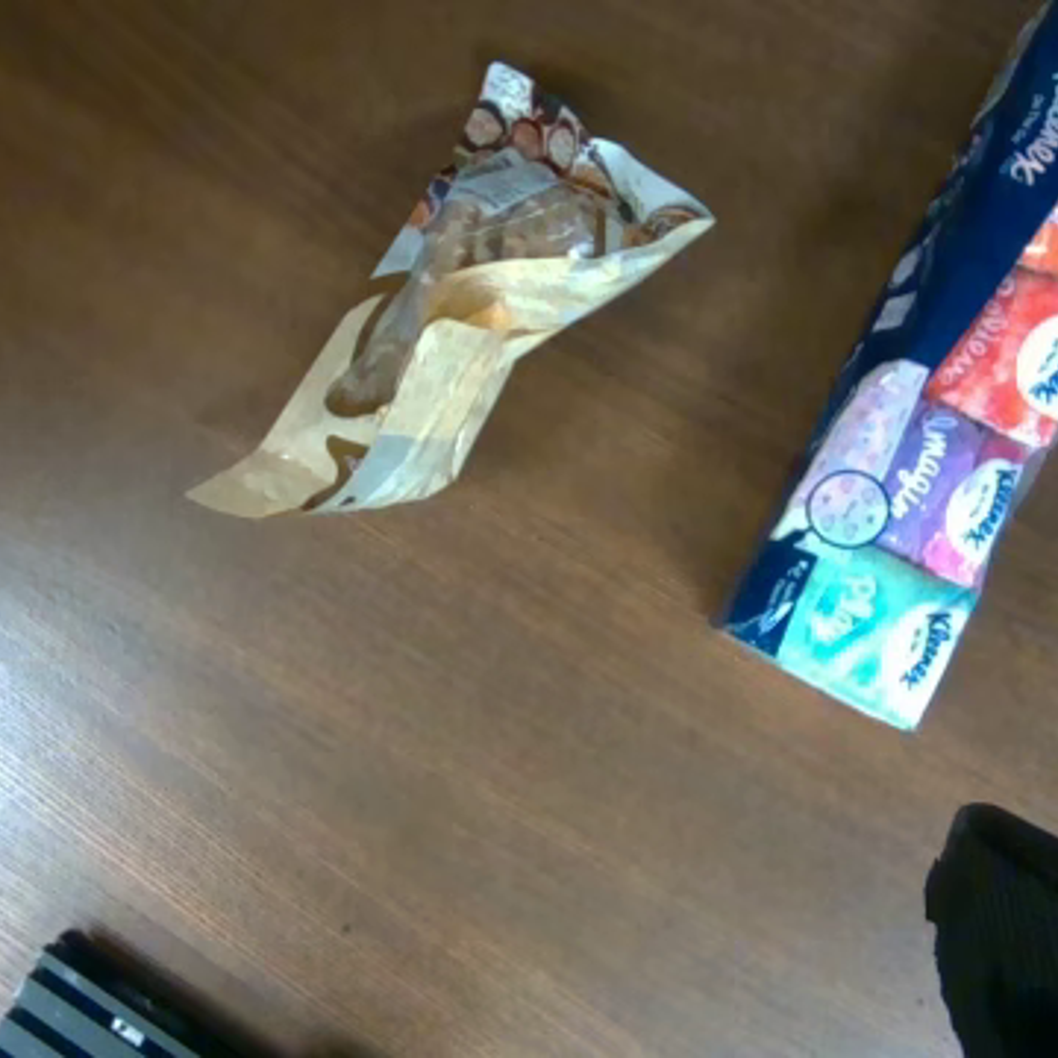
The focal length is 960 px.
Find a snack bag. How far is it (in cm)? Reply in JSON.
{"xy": [548, 221], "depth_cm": 34.3}
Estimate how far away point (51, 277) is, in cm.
43.1
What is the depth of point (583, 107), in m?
0.405
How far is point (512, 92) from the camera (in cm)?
38.8
